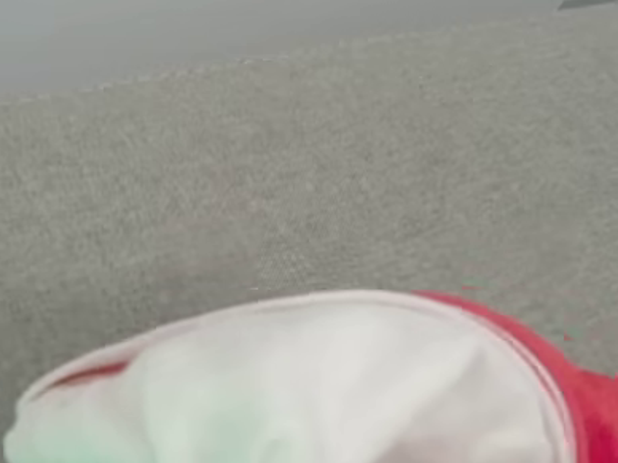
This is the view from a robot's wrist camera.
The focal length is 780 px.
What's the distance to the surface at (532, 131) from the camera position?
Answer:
Its depth is about 26.6 centimetres.
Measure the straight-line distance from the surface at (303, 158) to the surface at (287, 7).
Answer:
22.2 centimetres
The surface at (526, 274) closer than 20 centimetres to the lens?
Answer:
No.
